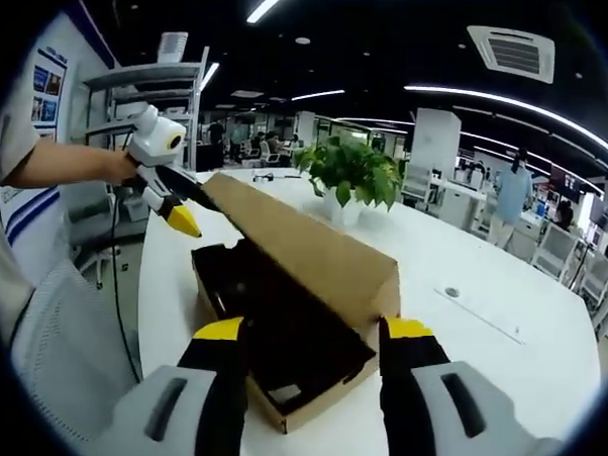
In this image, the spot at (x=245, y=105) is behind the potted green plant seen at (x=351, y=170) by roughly 16.8 feet.
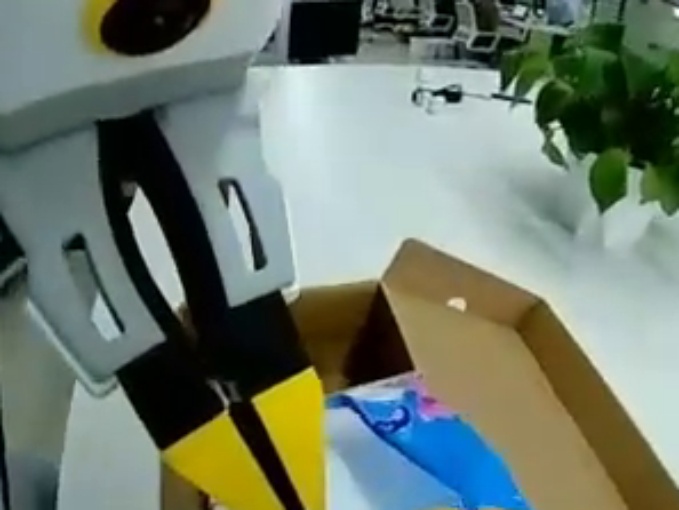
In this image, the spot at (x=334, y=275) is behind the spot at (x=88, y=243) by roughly 1.4 feet.
